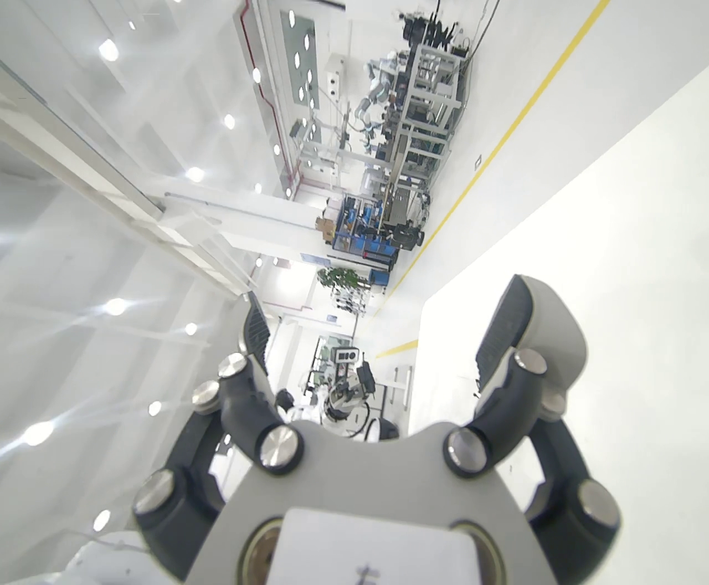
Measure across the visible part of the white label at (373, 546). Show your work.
True size ≈ 3.6 cm
Edge pixels: (277, 546), (474, 546)
Apparent size = 474 - 277 = 197 px
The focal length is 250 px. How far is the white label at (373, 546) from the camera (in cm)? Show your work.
Distance from the camera = focal length × true size / apparent size = 250 × 3.6 / 197 = 4.6 cm
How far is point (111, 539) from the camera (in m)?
0.441
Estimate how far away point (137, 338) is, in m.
4.507
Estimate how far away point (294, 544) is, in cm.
4.5
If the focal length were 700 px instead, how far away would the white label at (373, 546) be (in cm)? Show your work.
Distance from the camera = focal length × true size / apparent size = 700 × 3.6 / 197 = 12.8 cm
